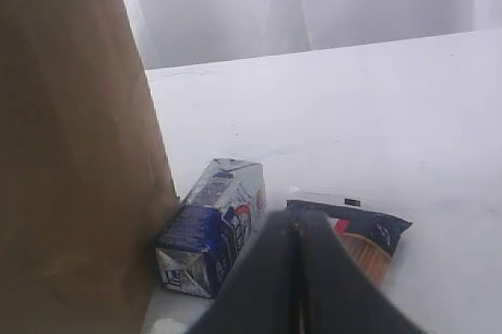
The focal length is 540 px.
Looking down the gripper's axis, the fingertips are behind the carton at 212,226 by 0.207 meters.
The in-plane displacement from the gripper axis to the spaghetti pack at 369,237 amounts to 0.057 meters right and 0.131 meters down.
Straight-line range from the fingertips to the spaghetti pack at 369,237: 0.252 meters.
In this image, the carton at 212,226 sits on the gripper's left.
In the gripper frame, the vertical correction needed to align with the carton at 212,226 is 0.122 meters down.
